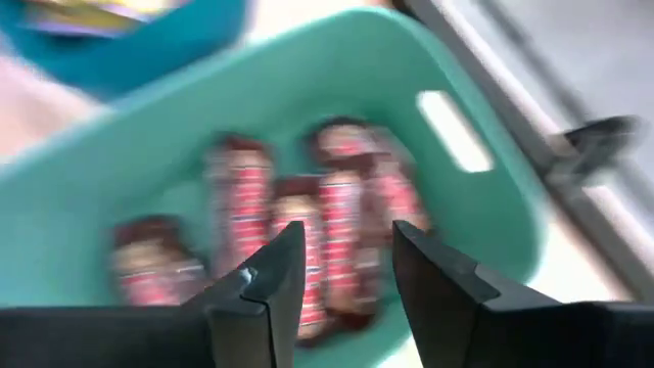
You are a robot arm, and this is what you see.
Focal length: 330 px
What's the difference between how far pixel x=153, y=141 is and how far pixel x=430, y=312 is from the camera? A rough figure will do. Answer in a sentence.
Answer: The additional distance from the camera to pixel x=153, y=141, beyond pixel x=430, y=312, is 7 centimetres.
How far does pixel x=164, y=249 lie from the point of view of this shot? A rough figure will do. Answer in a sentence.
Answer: By my estimate, pixel x=164, y=249 is 17 centimetres from the camera.
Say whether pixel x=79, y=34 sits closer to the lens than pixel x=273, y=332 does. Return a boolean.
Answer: false
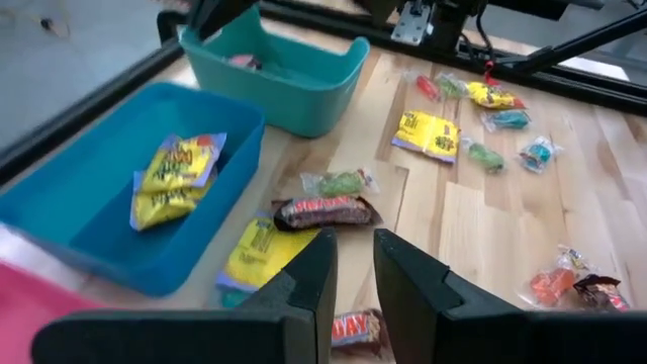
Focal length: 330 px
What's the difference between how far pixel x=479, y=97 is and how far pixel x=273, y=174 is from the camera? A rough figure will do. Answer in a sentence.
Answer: The additional distance from the camera to pixel x=479, y=97, beyond pixel x=273, y=174, is 12 centimetres.
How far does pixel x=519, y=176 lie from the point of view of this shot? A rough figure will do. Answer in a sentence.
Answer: By my estimate, pixel x=519, y=176 is 39 centimetres from the camera.
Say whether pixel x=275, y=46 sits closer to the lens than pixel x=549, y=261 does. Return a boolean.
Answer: false
